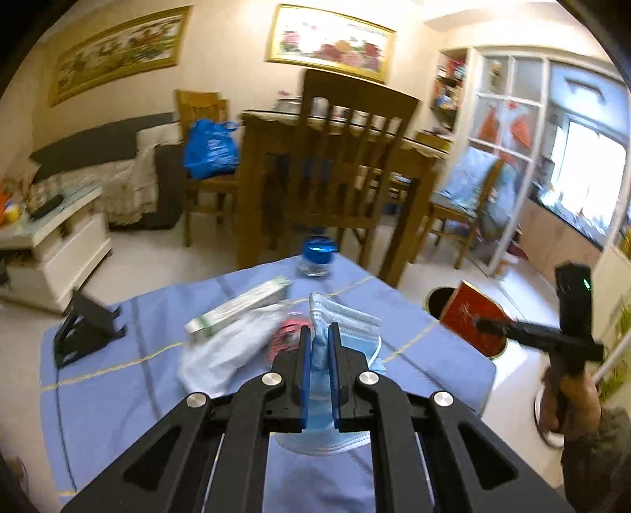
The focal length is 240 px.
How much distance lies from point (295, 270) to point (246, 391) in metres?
0.41

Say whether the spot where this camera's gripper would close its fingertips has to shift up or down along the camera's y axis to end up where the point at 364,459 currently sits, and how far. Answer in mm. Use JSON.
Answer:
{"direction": "down", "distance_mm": 166}

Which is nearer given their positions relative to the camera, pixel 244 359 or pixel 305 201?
pixel 244 359

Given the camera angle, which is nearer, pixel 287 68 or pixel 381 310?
pixel 381 310

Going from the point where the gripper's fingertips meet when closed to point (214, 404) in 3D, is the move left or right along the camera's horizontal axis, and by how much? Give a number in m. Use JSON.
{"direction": "left", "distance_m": 0.034}

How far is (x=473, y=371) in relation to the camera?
0.31 metres

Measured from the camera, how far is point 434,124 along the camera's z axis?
2.10m

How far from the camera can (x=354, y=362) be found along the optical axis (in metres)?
0.09

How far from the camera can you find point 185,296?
361 mm

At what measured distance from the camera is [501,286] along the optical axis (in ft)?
5.14

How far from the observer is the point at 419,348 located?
1.155ft

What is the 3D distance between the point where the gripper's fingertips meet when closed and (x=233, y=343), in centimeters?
17.4

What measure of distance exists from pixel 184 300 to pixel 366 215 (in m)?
0.79

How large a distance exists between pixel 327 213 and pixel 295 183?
16.9 centimetres

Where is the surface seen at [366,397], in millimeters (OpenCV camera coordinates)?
(16, 41, 71)

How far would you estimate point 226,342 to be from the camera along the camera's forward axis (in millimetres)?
264

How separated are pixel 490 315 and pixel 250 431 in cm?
30.2

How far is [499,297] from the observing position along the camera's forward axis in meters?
1.43

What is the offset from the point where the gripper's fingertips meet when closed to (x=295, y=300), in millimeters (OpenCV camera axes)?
(-36, 13, 269)

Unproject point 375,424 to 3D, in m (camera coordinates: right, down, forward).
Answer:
(0.017, 0.046, 0.061)

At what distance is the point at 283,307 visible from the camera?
1.020 ft

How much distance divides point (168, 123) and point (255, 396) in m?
2.39

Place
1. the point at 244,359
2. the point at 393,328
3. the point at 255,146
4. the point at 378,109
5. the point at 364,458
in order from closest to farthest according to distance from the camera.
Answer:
the point at 364,458 < the point at 244,359 < the point at 393,328 < the point at 378,109 < the point at 255,146

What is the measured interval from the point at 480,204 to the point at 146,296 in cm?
183.7

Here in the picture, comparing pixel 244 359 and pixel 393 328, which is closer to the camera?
pixel 244 359

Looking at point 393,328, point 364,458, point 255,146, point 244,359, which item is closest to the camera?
point 364,458

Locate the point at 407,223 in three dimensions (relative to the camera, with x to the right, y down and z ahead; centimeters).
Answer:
(41.7, -22.1, 104.2)
